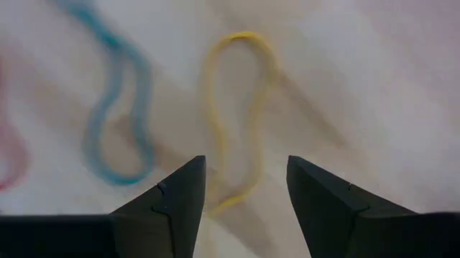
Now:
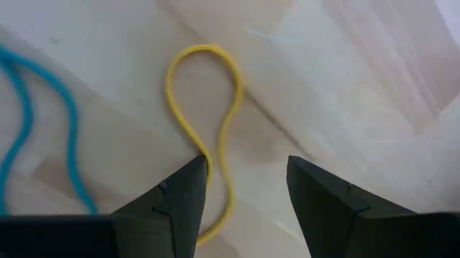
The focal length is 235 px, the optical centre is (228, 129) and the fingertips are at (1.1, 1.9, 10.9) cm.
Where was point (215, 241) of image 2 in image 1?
[241, 209]
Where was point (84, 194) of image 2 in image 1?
[145, 147]
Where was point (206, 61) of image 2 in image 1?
[244, 48]
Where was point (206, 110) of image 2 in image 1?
[242, 88]
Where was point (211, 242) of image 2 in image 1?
[237, 208]
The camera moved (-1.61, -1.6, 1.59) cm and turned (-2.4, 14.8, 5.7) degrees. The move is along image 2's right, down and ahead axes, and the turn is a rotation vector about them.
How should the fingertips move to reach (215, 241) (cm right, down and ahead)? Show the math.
Match in image 1: (241, 209)
Lens distortion: small
Without the rotation = (241, 209) rotated by (2.4, -14.8, -5.7) degrees = (187, 201)
Disparity in y = 201 - 241 = -40 px
Pixels from centre = 201 - 129 = 72 px
Depth = (focal length * move down - pixels from centre * move ahead) / disparity = (235 * (-1.6) - 72 * 1.59) / (-40) = (-376 - 114.48) / (-40) = -490.48 / (-40) = 12.3 cm
Right of the camera = (x - centre x) * depth / focal length = (215 - 228) * 12.3 / 235 = -0.7 cm
Down from the camera = (y - centre y) * depth / focal length = (241 - 129) * 12.3 / 235 = 5.9 cm
From the fingertips = (right, down, depth) - fingertips = (-0.7, 5.9, 12.3) - (1.1, 1.9, 10.9) = (-1.8, 4.0, 1.4) cm
Between the fingers? no
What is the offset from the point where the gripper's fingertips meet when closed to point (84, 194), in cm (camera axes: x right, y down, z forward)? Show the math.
Match in image 1: (145, 147)
Lens distortion: small
Without the rotation = (145, 147) rotated by (2.4, -14.8, -5.7) degrees = (71, 151)
Disparity in y = 151 - 194 = -43 px
Pixels from centre = 151 - 129 = 22 px
Depth = (focal length * move down - pixels from centre * move ahead) / disparity = (235 * (-1.6) - 22 * 1.59) / (-43) = (-376 - 34.98) / (-43) = -410.98 / (-43) = 9.6 cm
Right of the camera ~ -6.0 cm
Down from the camera ~ 2.7 cm
From the fingertips = (right, down, depth) - fingertips = (-6.0, 2.7, 9.6) - (1.1, 1.9, 10.9) = (-7.1, 0.8, -1.3) cm
Between the fingers? no
